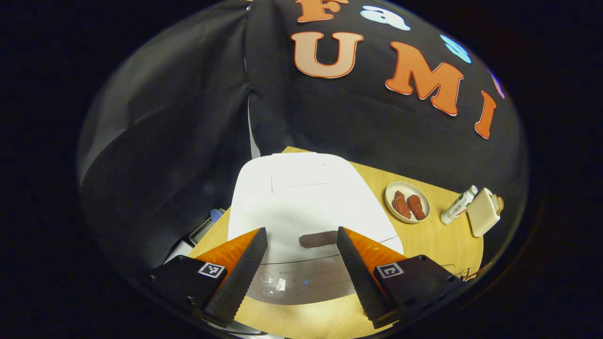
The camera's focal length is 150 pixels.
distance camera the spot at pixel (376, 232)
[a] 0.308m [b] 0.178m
b
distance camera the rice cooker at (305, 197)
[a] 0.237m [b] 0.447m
a
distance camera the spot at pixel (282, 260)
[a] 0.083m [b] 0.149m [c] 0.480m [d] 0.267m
b
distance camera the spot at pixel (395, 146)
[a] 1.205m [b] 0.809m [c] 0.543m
c
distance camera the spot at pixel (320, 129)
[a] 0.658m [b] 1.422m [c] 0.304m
a
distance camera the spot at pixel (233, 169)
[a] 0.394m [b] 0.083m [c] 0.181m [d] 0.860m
d
